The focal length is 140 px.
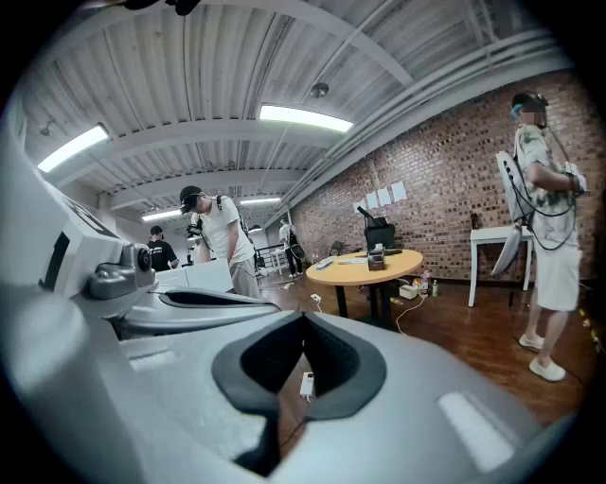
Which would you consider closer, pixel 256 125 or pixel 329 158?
pixel 256 125

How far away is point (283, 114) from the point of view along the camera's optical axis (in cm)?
130.9

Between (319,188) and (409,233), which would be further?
(319,188)

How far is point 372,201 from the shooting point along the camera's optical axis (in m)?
2.59

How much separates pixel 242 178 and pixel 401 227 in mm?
3640

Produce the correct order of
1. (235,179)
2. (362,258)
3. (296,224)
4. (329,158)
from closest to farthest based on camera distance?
1. (362,258)
2. (329,158)
3. (235,179)
4. (296,224)

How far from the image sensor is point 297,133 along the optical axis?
85.81 inches

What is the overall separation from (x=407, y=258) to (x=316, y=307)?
157.7 cm

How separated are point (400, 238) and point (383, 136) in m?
1.85

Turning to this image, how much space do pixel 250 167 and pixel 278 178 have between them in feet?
2.59

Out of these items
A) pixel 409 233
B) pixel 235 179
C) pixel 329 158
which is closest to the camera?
pixel 409 233

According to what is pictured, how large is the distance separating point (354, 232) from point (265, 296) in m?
2.45

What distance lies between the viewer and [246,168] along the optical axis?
10.733ft

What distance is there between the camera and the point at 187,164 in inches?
90.60

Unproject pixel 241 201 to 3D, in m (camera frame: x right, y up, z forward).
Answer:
(-1.855, 1.142, 3.970)

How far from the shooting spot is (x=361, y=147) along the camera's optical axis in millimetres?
2487

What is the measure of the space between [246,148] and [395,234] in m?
3.31

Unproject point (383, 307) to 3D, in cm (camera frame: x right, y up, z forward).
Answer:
(65.5, -56.5, 104.1)

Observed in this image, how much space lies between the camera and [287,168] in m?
3.74

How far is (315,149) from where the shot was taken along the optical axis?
3.01 meters

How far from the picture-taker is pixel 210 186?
9.634 feet

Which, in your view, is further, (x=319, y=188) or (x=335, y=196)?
(x=319, y=188)

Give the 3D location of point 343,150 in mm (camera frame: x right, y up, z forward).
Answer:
(770, 1779, 2517)
